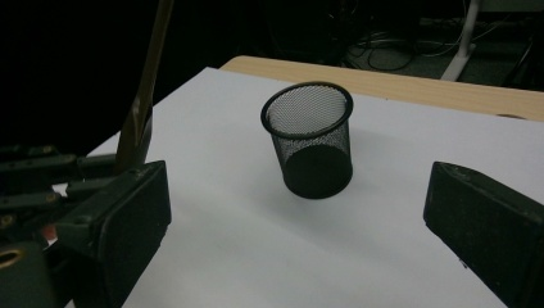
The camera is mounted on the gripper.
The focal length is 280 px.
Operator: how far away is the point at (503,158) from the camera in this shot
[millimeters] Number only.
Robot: 290
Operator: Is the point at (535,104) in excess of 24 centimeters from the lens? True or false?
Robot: True
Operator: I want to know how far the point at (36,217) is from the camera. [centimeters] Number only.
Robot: 16.5
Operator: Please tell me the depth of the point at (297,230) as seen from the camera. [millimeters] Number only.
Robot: 289
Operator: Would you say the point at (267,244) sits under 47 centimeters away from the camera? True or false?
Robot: True
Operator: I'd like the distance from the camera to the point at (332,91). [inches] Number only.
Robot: 11.3
